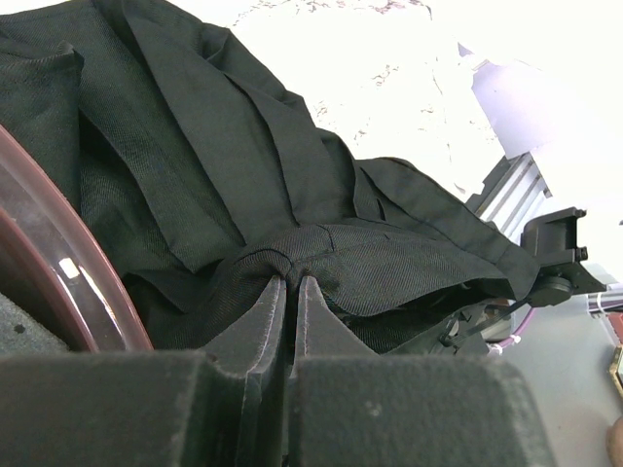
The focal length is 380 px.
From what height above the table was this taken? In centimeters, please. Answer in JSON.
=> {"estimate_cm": 29.0}
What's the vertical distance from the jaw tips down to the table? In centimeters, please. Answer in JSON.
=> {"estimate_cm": 16.4}
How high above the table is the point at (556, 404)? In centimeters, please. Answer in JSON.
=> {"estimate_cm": 0.0}
